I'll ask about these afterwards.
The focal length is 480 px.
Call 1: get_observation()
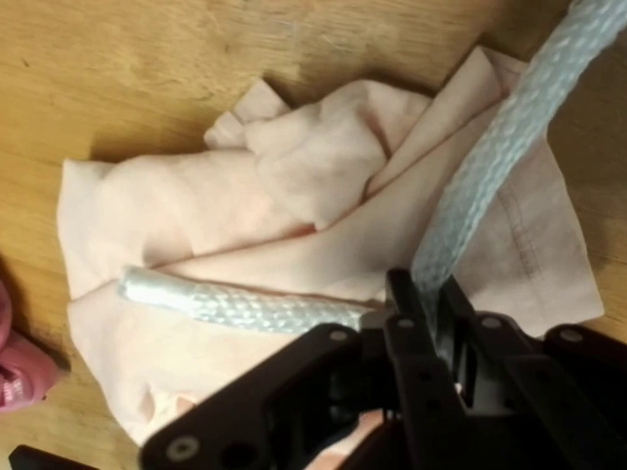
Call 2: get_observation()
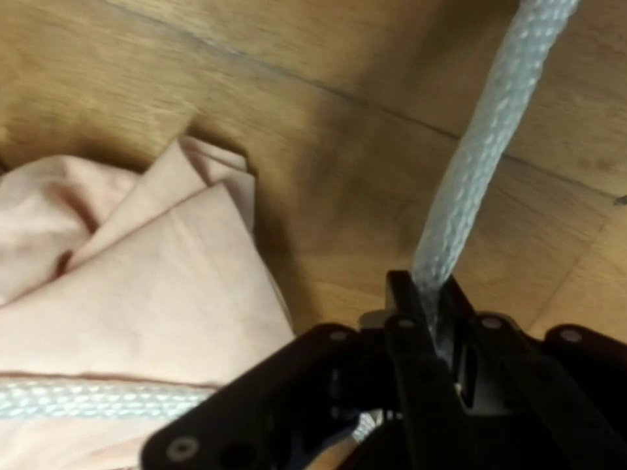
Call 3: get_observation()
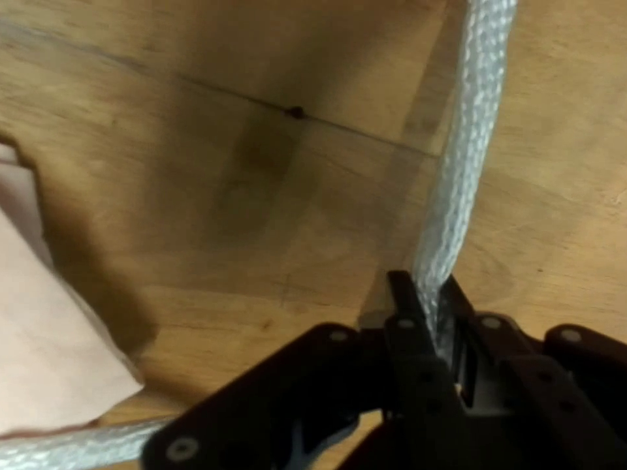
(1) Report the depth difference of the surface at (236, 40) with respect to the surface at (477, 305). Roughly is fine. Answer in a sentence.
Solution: My estimate is -4 in.
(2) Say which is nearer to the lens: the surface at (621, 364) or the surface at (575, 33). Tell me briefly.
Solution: The surface at (621, 364).
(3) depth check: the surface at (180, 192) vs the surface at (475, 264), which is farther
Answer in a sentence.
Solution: The more distant is the surface at (475, 264).
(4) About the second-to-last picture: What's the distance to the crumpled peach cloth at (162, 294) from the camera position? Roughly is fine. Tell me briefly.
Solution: Maybe 6 in.
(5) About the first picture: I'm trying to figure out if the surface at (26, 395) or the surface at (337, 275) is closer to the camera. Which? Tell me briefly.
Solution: The surface at (337, 275).
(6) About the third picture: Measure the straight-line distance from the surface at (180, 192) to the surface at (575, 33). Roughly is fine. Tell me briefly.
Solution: Best guess: 6 in.
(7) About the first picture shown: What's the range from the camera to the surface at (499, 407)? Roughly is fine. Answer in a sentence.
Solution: It's about 4 in away.
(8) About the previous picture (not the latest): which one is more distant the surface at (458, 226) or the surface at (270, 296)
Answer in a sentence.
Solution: It would be the surface at (270, 296).
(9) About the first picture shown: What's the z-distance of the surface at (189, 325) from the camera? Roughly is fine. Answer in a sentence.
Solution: It's 7 in away.
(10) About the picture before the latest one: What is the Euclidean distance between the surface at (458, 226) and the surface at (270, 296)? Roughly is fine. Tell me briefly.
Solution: Somewhere around 3 in.
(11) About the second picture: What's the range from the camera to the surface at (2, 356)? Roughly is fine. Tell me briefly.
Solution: Roughly 6 in.
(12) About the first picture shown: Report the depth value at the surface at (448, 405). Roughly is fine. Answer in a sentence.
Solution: The surface at (448, 405) sits about 3 in away.
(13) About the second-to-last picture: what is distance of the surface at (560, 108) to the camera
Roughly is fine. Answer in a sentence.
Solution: I'd say 7 in.
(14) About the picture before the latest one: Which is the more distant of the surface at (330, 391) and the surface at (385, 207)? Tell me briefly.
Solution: The surface at (385, 207).
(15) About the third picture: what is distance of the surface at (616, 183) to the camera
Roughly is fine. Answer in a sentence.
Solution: It's roughly 9 in from the lens.
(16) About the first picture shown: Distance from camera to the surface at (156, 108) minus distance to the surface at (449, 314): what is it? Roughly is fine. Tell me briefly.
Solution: 2 in.
